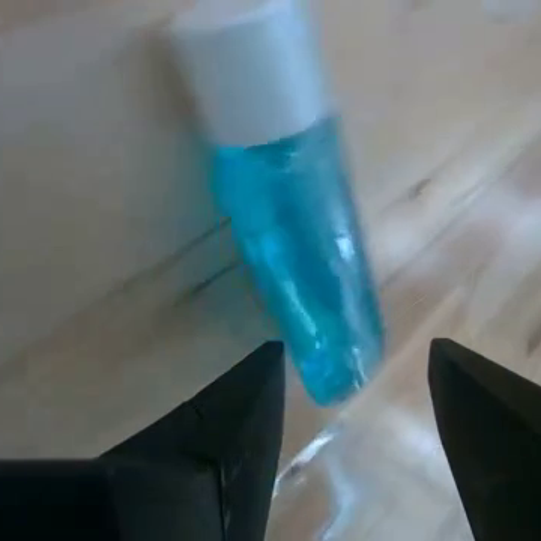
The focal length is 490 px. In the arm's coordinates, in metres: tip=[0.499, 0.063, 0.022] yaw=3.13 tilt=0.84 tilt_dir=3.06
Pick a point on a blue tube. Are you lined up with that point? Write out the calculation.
Blue tube: at (290, 271)
Spot straight below the gripper: (340, 349)
Offset right in the picture: about -0.010 m
Offset up in the picture: about 0.021 m
Picture right, in the arm's axes = (cos(yaw), sin(yaw)) = (cos(3.13), sin(3.13)) = (-1.000, 0.012)
Picture up, in the arm's axes = (-sin(yaw), cos(yaw)) = (-0.012, -1.000)
Move = offset right * picture right + offset up * picture up = -0.010 * (-1.000, 0.012) + 0.021 * (-0.012, -1.000) = (0.010, -0.021) m
New position = tip + move = (0.499, 0.063) + (0.010, -0.021) = (0.509, 0.042) m
Length of the move = sqrt(0.010^2 + (-0.021)^2) = 0.023 m
Lined up (within 0.02 m)? 0.023 >= 0.02, so no
